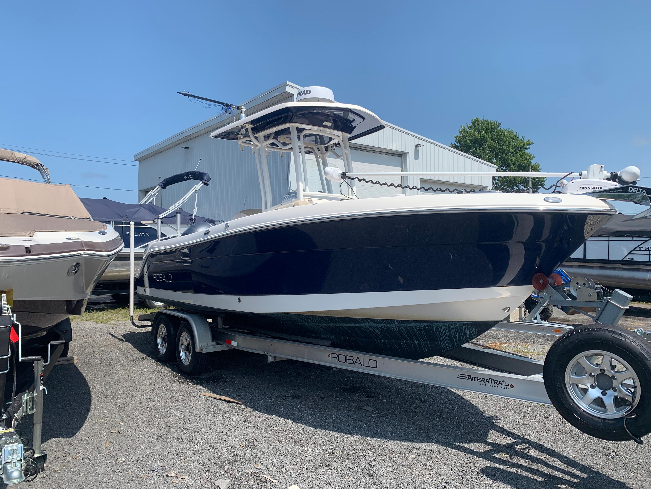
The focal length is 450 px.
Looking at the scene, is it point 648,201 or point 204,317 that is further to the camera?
point 204,317

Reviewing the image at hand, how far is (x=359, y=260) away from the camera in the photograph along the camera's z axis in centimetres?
337

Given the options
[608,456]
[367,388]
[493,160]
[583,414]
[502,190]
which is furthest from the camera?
[493,160]

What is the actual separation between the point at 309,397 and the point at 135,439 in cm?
154

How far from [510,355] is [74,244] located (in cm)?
332

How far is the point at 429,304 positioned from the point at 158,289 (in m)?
3.82

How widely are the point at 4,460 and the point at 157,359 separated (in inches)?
132

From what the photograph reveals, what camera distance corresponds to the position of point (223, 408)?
3.79m

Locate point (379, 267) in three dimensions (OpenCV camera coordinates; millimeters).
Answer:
(404, 171, 3314)

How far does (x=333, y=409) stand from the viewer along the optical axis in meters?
3.80

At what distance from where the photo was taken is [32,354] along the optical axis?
433 cm

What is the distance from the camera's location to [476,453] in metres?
2.97

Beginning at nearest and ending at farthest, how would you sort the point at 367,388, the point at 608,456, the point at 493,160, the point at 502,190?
the point at 608,456
the point at 502,190
the point at 367,388
the point at 493,160

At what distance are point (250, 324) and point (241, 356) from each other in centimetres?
104

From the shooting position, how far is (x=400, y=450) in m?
3.01

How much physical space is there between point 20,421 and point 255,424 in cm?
154

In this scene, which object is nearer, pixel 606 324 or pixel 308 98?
pixel 606 324

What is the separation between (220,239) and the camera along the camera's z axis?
4.25 metres

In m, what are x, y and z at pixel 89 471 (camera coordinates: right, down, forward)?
(-1.42, 1.37, 2.68)

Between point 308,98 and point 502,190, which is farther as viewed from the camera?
point 308,98

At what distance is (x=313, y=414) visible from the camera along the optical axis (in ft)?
12.1

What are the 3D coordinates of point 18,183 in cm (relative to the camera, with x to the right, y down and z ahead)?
(-271, -54, 393)

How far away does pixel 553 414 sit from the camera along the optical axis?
3.71 metres
